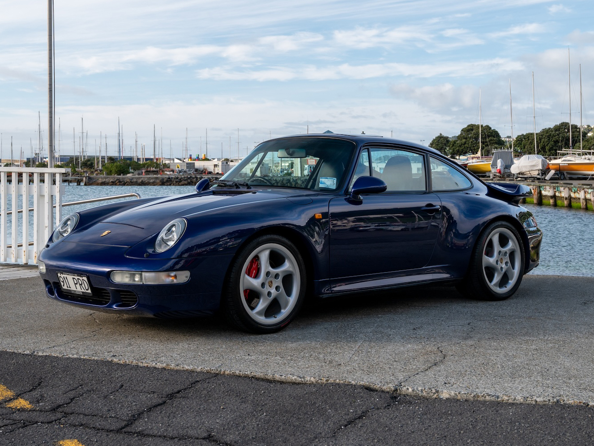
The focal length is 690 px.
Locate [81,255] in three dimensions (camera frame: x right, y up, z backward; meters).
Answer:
(-1.40, -0.21, -4.46)

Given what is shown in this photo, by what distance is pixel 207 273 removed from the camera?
14.0 ft

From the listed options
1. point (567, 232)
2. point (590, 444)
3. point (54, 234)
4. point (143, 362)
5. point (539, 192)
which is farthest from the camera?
point (539, 192)

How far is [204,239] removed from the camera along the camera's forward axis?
4.25 meters

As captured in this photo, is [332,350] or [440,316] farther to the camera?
[440,316]

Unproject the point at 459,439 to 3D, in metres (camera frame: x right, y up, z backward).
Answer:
(0.65, -0.87, -2.79)

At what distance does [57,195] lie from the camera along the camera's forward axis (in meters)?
7.91

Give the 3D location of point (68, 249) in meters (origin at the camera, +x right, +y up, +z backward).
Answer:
(-1.53, -0.18, -4.61)

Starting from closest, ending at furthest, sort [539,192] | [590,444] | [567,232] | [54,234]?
[590,444] < [54,234] < [567,232] < [539,192]

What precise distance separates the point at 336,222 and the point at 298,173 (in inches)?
24.7

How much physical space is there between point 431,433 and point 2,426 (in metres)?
1.79

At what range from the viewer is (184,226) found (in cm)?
428

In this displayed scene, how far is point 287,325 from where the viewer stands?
4.76 meters

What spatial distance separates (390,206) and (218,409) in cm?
259

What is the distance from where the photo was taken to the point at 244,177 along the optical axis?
5.62 m

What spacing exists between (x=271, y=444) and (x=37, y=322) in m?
2.83

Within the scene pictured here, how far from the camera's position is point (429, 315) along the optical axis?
5343 millimetres

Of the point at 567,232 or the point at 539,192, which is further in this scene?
the point at 539,192

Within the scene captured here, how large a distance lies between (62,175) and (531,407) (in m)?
6.33

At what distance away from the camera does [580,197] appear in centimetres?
3788

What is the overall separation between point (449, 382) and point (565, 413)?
23.1 inches

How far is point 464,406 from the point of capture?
3.16m

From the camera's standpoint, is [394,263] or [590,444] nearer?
[590,444]
